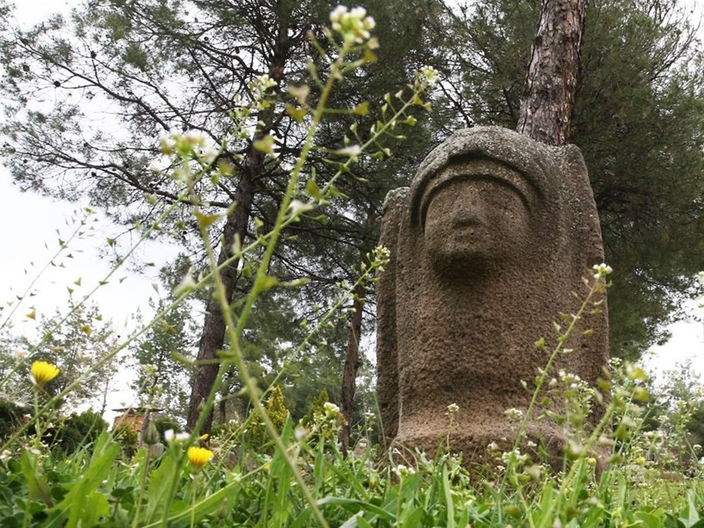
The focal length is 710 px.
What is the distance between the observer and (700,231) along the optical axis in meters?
9.22

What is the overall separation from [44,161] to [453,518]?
1025 centimetres

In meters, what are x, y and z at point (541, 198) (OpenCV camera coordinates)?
(0.92, -0.32, 3.46)

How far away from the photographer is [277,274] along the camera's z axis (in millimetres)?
10458

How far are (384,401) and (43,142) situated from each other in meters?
8.17

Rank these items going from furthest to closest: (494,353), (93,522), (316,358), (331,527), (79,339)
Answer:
(316,358) → (494,353) → (79,339) → (331,527) → (93,522)

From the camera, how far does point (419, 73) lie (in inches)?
48.6

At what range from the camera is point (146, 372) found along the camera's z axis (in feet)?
5.06

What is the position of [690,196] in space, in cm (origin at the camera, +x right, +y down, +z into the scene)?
(434, -87, 906)

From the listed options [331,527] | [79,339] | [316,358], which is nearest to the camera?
[331,527]

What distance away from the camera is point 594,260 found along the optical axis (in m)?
3.56

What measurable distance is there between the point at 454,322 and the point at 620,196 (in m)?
7.25

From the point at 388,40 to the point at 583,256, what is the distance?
24.6ft

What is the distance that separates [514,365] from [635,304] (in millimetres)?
7460

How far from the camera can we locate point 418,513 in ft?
3.87

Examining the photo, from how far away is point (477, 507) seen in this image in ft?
5.31

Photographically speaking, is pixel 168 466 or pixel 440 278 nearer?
pixel 168 466

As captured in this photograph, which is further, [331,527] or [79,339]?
[79,339]

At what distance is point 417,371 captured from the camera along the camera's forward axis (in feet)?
11.0

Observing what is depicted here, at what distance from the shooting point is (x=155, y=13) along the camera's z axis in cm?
1004

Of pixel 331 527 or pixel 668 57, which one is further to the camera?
pixel 668 57

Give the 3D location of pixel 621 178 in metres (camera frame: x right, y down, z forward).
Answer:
(3.60, -1.15, 9.46)

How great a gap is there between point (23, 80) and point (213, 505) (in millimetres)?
10337
